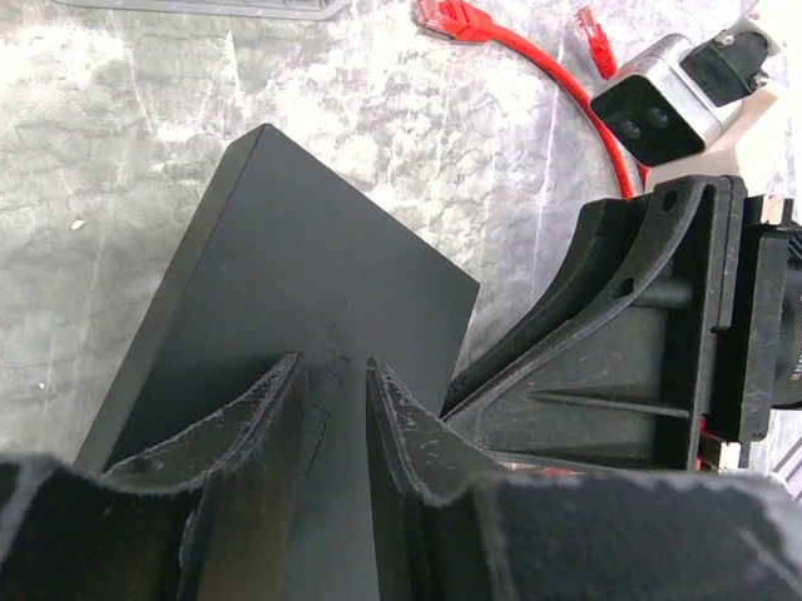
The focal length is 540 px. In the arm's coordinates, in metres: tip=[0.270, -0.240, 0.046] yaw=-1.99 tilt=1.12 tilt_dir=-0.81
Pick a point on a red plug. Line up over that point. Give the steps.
Red plug: at (456, 28)
Going straight down, the gripper lands at: (316, 366)
Error right in the image ~ 0.079 m
Error up in the image ~ 0.142 m
Image right, in the arm's axes = (cos(yaw), sin(yaw)) = (cos(-1.99), sin(-1.99)) = (-0.407, -0.913)
Image up, in the arm's axes = (-sin(yaw), cos(yaw)) = (0.913, -0.407)
Move = error right * image right + error up * image up = 0.079 * (-0.407, -0.913) + 0.142 * (0.913, -0.407) = (0.097, -0.130) m
Target = tip + move = (0.270, -0.240) + (0.097, -0.130) = (0.367, -0.370) m
Distance to move = sqrt(0.097**2 + (-0.130)**2) = 0.162 m
Lined up already (within 0.02 m)? 0.162 >= 0.02, so no
